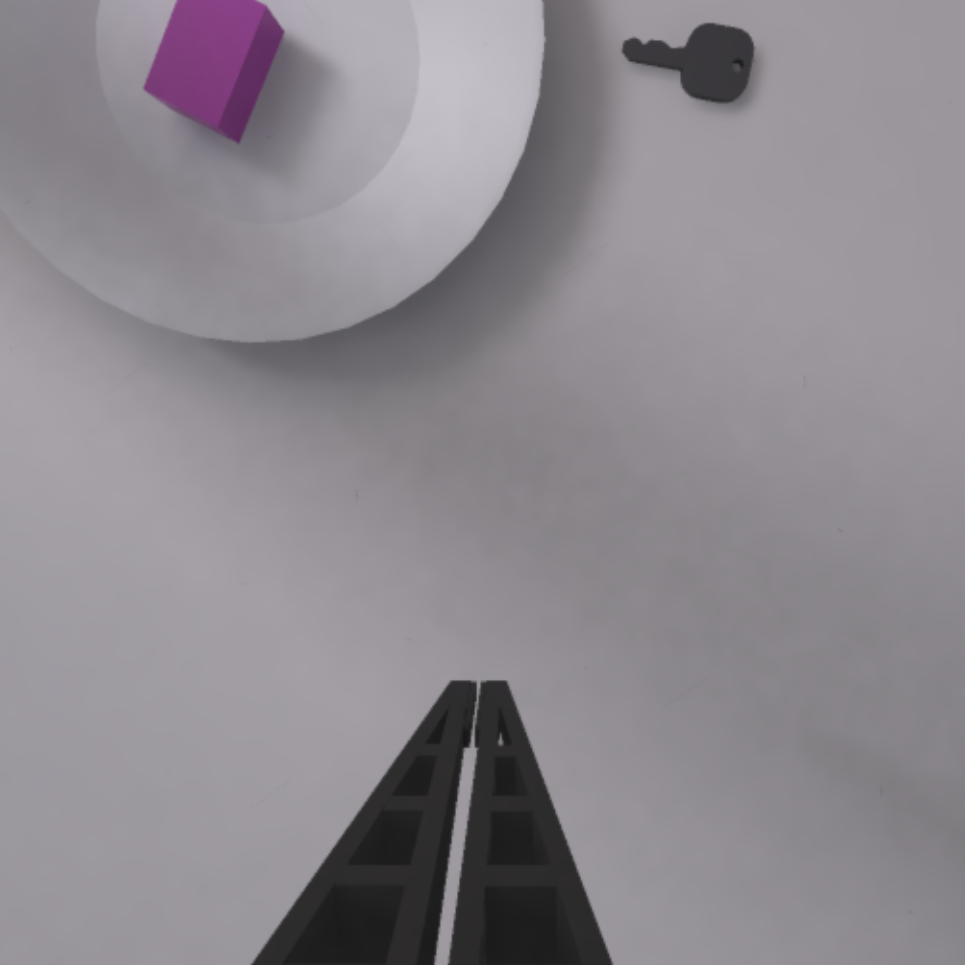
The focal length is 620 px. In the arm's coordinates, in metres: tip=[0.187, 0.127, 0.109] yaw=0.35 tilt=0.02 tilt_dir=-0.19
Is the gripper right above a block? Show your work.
Block: at (214, 54)
Going straight down, the gripper lands at: (492, 557)
Offset right in the picture ≈ -0.082 m
Offset up in the picture ≈ 0.163 m
Picture right, in the arm's axes = (cos(yaw), sin(yaw)) = (cos(0.35), sin(0.35)) = (0.939, 0.343)
Picture up, in the arm's axes = (-sin(yaw), cos(yaw)) = (-0.343, 0.939)
Move = offset right × picture right + offset up × picture up = -0.082 × (0.939, 0.343) + 0.163 × (-0.343, 0.939) = (-0.133, 0.125) m
Target = tip + move = (0.187, 0.127) + (-0.133, 0.125) = (0.054, 0.252) m
Length of the move = √((-0.133)² + 0.125²) = 0.183 m
Lined up (within 0.02 m)? 0.183 ≥ 0.02, so no
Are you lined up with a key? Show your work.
Key: at (702, 60)
Going straight down, the gripper lands at: (492, 557)
Offset right in the picture ≈ 0.069 m
Offset up in the picture ≈ 0.170 m
Picture right, in the arm's axes = (cos(yaw), sin(yaw)) = (cos(0.35), sin(0.35)) = (0.939, 0.343)
Picture up, in the arm's axes = (-sin(yaw), cos(yaw)) = (-0.343, 0.939)
Move = offset right × picture right + offset up × picture up = 0.069 × (0.939, 0.343) + 0.170 × (-0.343, 0.939) = (0.006, 0.183) m
Target = tip + move = (0.187, 0.127) + (0.006, 0.183) = (0.193, 0.310) m
Length of the move = √(0.006² + 0.183²) = 0.183 m
Lined up (within 0.02 m)? 0.183 ≥ 0.02, so no
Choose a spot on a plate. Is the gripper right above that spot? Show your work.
Plate: at (325, 137)
Going straight down, the gripper lands at: (492, 557)
Offset right in the picture ≈ -0.054 m
Offset up in the picture ≈ 0.144 m
Picture right, in the arm's axes = (cos(yaw), sin(yaw)) = (cos(0.35), sin(0.35)) = (0.939, 0.343)
Picture up, in the arm's axes = (-sin(yaw), cos(yaw)) = (-0.343, 0.939)
Move = offset right × picture right + offset up × picture up = -0.054 × (0.939, 0.343) + 0.144 × (-0.343, 0.939) = (-0.100, 0.117) m
Target = tip + move = (0.187, 0.127) + (-0.100, 0.117) = (0.087, 0.244) m
Length of the move = √((-0.100)² + 0.117²) = 0.154 m
Lined up (within 0.02 m)? 0.154 ≥ 0.02, so no
